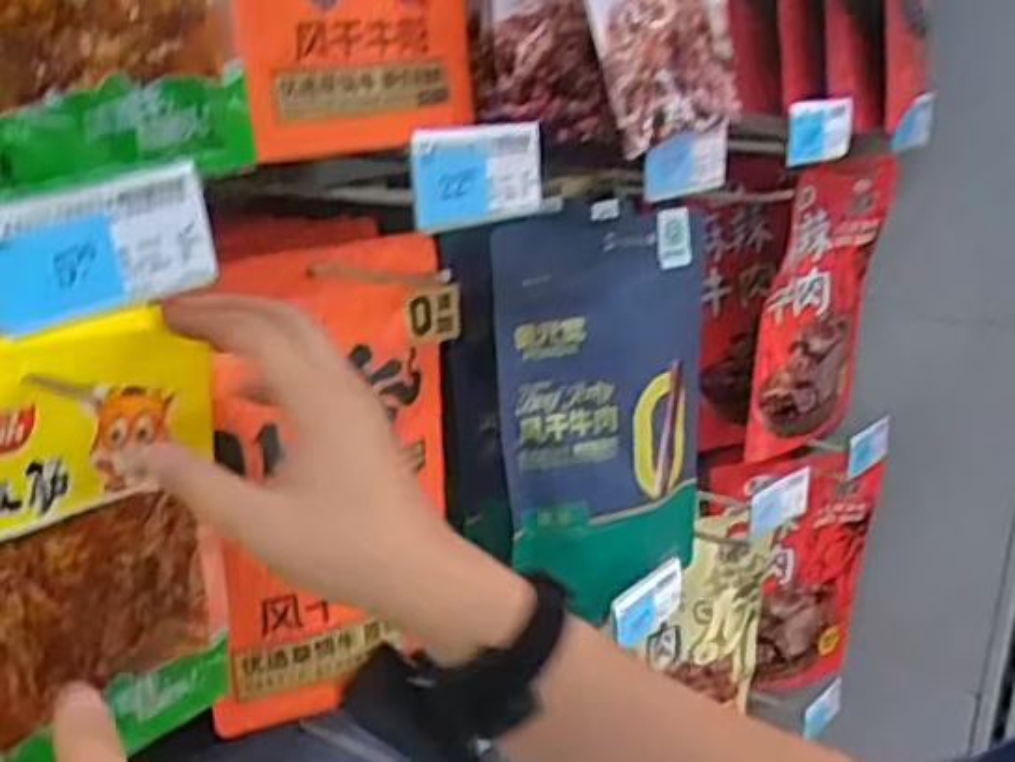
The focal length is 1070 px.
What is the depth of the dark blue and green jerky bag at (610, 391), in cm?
73.6
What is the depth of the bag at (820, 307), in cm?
105.0
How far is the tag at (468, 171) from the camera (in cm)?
50.9
